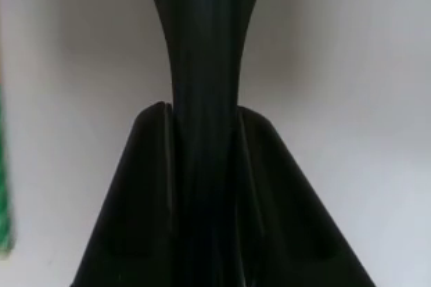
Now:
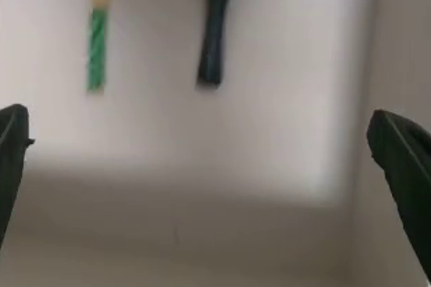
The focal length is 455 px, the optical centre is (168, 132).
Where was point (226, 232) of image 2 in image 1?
out of view
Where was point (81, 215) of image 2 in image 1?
out of view
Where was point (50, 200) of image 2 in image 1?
out of view
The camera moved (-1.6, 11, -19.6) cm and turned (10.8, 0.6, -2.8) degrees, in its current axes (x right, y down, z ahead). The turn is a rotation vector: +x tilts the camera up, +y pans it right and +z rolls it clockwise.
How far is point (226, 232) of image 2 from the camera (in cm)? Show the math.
In image 1: out of view, so can't triangulate
Depth by eye ~ 39.1 cm
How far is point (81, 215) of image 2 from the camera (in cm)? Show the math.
In image 1: out of view, so can't triangulate
Depth by eye ~ 39.6 cm
